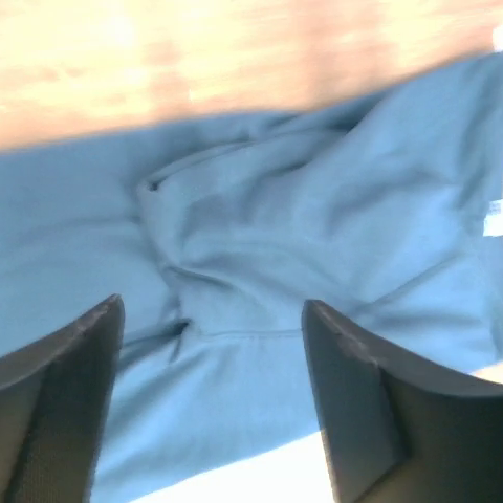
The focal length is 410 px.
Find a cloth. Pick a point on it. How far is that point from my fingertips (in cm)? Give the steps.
Where the fingertips would meet: pixel (216, 304), depth ~ 14.9 cm
Cloth: pixel (220, 220), depth ~ 27.3 cm
Ahead = object depth - fingertip depth = 27.3 - 14.9 = 12.4 cm
Right of the fingertips ~ 0.0 cm
Down from the fingertips ~ -4.0 cm
Total distance = sqrt(ahead**2 + right**2 + down**2) = sqrt(12.4**2 + 0.0**2 + (-4.0)**2) = 13.0 cm
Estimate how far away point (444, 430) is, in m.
0.058
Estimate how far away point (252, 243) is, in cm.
28.1
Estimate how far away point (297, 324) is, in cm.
29.7
